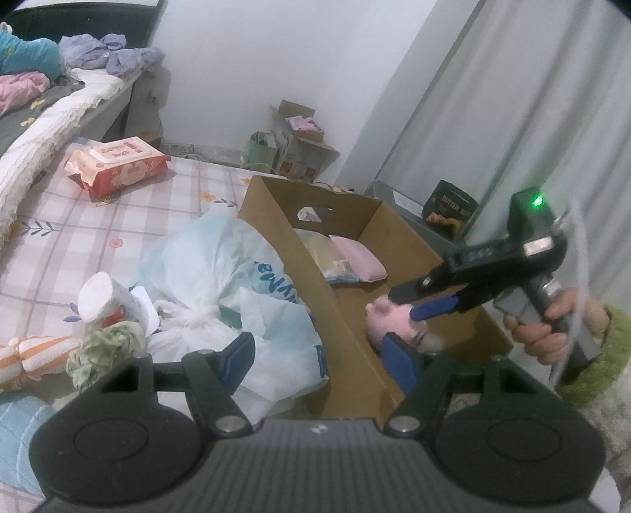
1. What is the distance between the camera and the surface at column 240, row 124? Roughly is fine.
1.8 m, roughly.
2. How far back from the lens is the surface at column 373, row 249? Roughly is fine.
Its depth is about 0.6 m.
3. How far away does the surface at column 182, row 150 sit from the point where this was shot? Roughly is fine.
Its depth is about 1.6 m.
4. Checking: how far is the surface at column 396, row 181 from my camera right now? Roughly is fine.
The depth is 1.8 m.
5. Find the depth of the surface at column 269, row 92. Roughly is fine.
It's 1.7 m away.
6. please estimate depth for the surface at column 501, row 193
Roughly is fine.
Maybe 1.2 m.
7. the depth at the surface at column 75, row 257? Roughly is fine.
Approximately 0.3 m.
